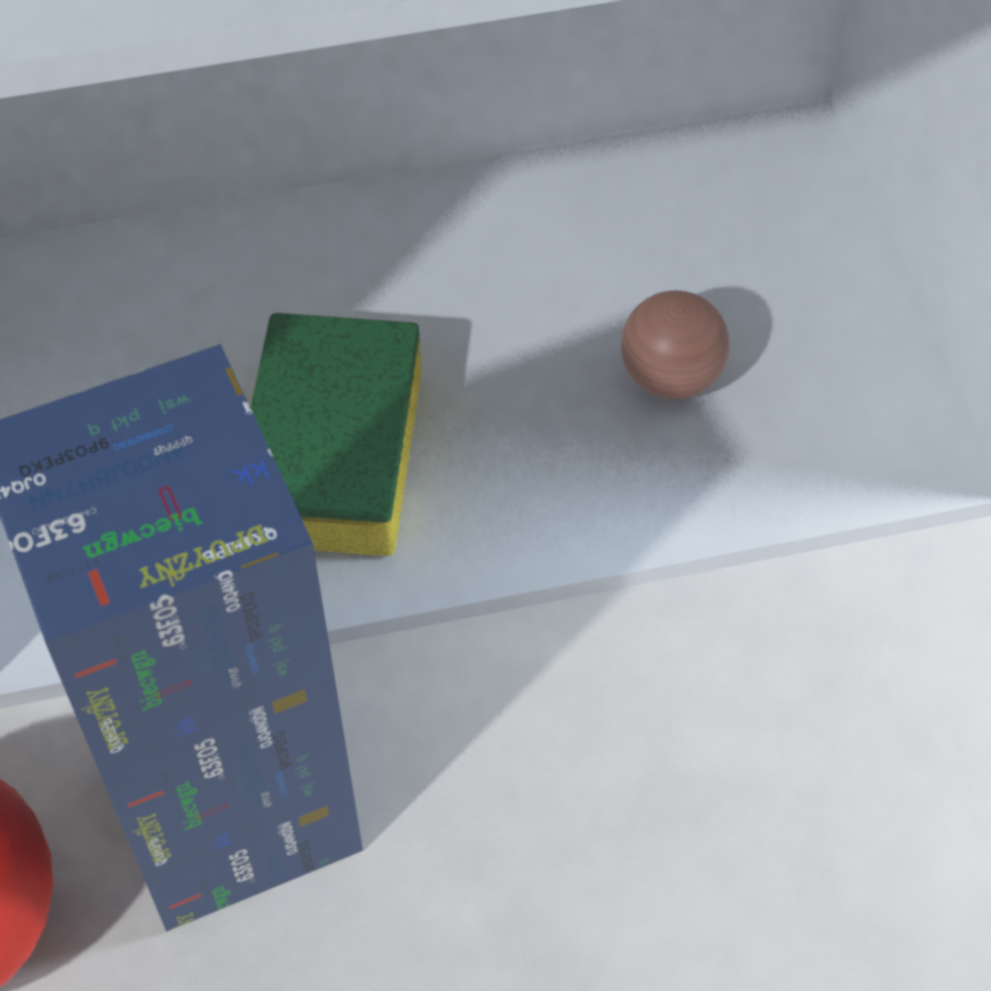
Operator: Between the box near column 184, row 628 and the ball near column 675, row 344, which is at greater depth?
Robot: the ball
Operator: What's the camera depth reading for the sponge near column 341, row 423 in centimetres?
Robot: 71.1 cm
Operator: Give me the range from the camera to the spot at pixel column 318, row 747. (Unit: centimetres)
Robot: 58.2 cm
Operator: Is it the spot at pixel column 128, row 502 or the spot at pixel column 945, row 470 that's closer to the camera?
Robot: the spot at pixel column 128, row 502
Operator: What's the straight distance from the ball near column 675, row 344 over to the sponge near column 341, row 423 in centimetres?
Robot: 13.1 cm
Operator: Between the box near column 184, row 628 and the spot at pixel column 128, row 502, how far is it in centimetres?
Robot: 3.6 cm
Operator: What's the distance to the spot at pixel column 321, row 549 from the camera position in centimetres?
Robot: 71.2 cm
